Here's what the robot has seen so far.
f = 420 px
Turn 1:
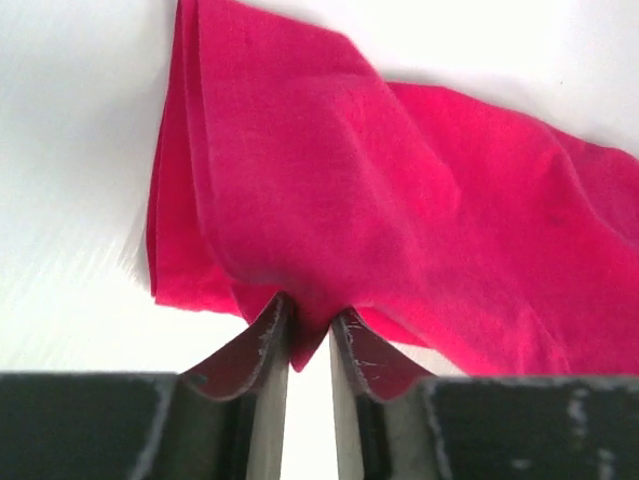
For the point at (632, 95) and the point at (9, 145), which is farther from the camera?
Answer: The point at (632, 95).
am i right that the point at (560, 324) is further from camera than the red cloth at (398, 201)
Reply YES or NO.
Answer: YES.
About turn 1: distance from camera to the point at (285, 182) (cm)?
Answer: 19.1 cm.
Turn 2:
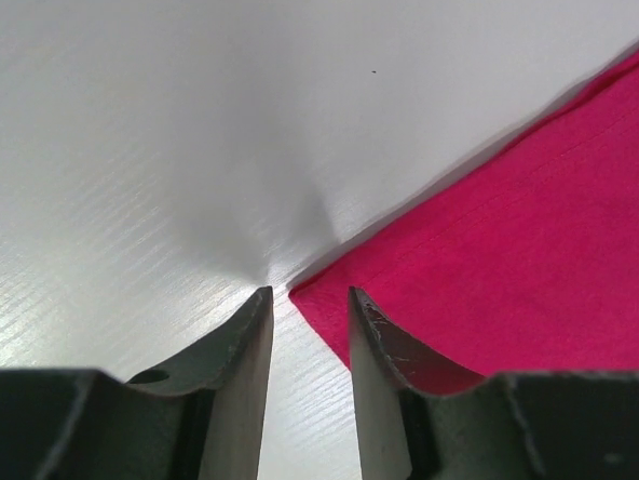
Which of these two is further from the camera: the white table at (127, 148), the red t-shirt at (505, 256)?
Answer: The red t-shirt.
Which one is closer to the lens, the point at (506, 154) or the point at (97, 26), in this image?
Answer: The point at (97, 26).
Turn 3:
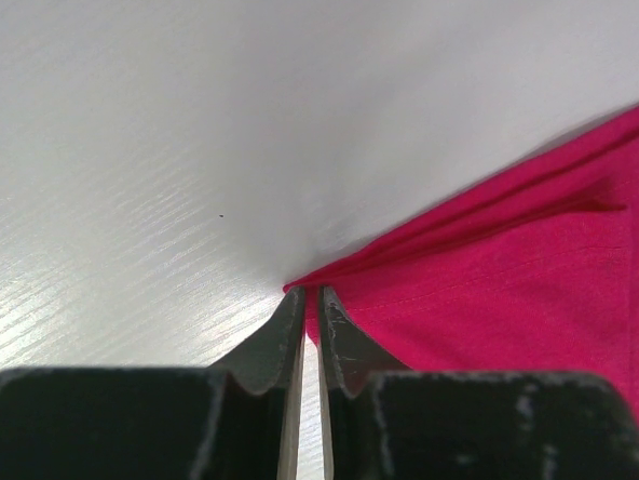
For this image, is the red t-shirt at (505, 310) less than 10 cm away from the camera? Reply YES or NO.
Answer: NO.
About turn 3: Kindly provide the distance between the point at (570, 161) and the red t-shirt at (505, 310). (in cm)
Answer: 6.0 cm.
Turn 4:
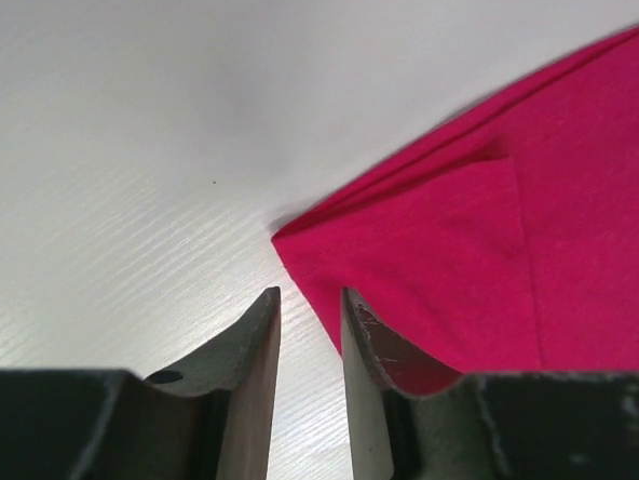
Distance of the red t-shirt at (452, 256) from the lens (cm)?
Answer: 22.5 cm.
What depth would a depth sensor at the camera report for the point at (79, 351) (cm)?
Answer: 19.9 cm.
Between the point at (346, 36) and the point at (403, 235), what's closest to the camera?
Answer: The point at (346, 36).
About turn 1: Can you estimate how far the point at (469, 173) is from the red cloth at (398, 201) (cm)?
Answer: 7.6 cm.
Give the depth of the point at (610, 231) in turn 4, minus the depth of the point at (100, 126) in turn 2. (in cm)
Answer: 11.4 cm.
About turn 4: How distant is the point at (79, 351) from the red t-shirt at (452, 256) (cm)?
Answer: 19.3 cm.
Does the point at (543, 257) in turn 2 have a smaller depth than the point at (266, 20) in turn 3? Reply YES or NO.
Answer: NO.
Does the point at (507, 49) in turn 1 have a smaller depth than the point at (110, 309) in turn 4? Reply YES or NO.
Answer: NO.
